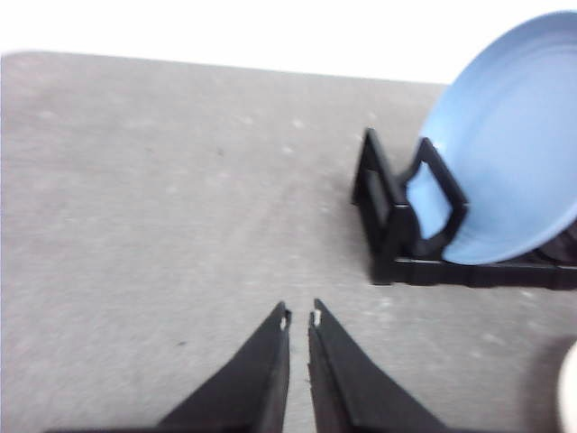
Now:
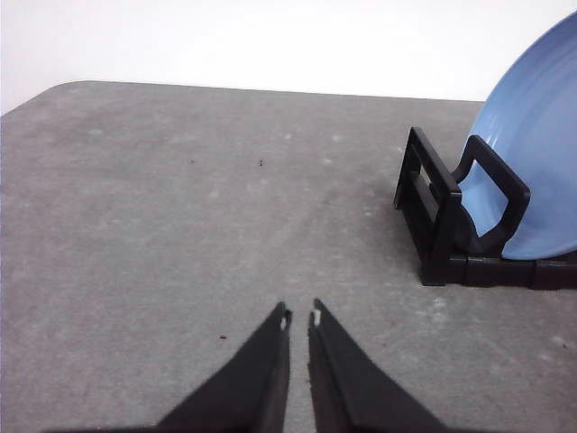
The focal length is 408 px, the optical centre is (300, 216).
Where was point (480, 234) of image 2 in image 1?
[425, 236]
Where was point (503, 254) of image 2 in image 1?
[445, 257]
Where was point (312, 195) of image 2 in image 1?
[271, 189]
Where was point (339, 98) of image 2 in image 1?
[302, 77]
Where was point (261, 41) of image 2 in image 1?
[221, 14]
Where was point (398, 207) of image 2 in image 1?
[353, 203]
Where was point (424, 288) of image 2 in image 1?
[373, 287]
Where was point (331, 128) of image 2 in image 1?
[292, 112]
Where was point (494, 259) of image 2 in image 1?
[437, 262]
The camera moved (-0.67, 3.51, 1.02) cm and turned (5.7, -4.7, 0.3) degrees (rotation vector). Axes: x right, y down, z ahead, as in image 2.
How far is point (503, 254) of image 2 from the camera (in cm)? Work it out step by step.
Same point in image 1: (445, 257)
Lens distortion: small
With the camera's turn undone = (445, 257) rotated by (-5.7, 4.7, -0.3) degrees = (487, 300)
Disparity in y = 300 - 254 = 46 px
Pixels from centre = 300 - 216 = 84 px
Depth = (focal length · move down - pixels from centre · move ahead) / disparity = (408 · 3.51 - 84 · 1.02) / 46 = (1432.08 - 85.68) / 46 = 1346.4 / 46 = 29.3 cm
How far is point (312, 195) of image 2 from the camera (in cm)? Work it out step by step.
Same point in image 1: (271, 189)
Lens distortion: small
With the camera's turn undone = (271, 189) rotated by (-5.7, 4.7, -0.3) degrees = (305, 230)
Disparity in y = 230 - 195 = 35 px
Pixels from centre = 230 - 216 = 14 px
Depth = (focal length · move down - pixels from centre · move ahead) / disparity = (408 · 3.51 - 14 · 1.02) / 35 = (1432.08 - 14.28) / 35 = 1417.8 / 35 = 40.5 cm
